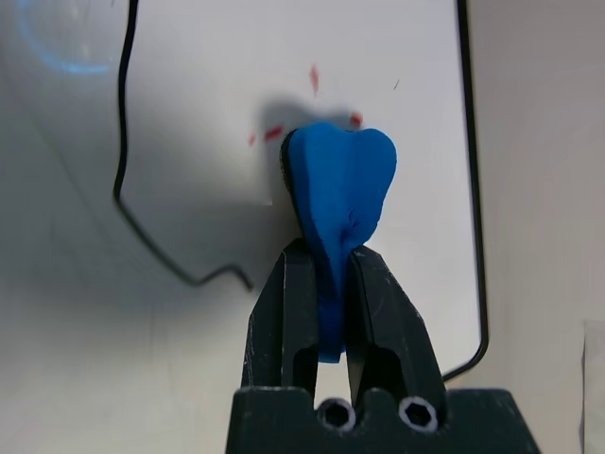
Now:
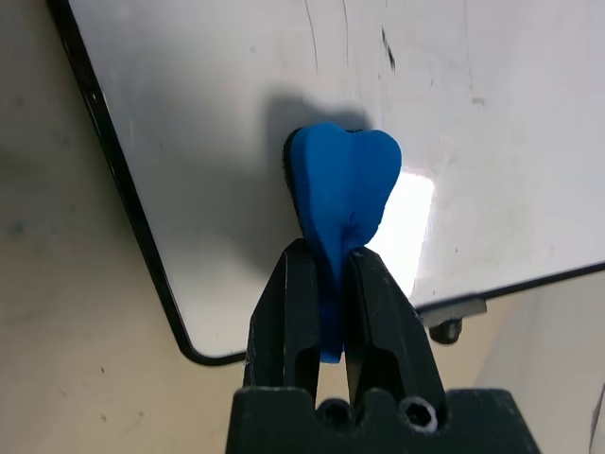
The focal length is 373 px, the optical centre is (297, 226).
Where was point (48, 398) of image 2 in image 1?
out of view
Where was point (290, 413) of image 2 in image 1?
on the gripper
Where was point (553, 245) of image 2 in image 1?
hidden
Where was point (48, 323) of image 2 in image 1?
out of view
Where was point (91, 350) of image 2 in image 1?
out of view
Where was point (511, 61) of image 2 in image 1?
hidden
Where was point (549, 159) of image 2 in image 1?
hidden
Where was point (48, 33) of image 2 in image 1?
out of view
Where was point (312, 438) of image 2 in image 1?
on the gripper
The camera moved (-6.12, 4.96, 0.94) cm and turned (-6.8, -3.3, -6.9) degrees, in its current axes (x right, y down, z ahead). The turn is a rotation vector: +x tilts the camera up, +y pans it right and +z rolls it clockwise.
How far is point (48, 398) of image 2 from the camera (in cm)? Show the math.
Match in image 1: out of view, so can't triangulate
Depth by eye ≈ 10.3 cm
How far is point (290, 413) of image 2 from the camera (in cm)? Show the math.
Match in image 1: it moves with the camera, so can't triangulate
Depth by eye ≈ 5.9 cm
